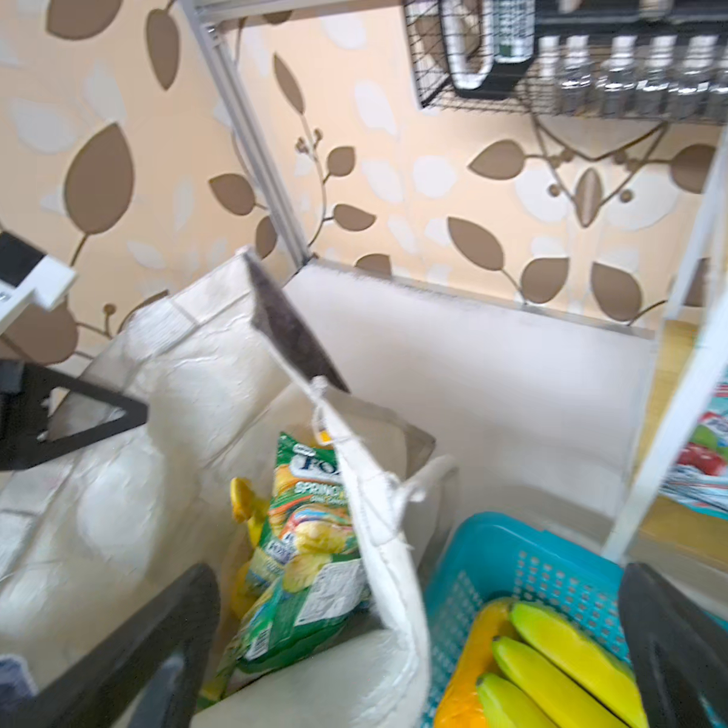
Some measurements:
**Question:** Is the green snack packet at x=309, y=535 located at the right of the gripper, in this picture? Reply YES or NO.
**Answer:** NO.

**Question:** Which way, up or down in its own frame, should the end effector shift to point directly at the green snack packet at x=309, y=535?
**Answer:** down

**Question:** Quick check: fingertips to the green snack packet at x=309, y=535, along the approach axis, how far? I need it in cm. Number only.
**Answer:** 21.1

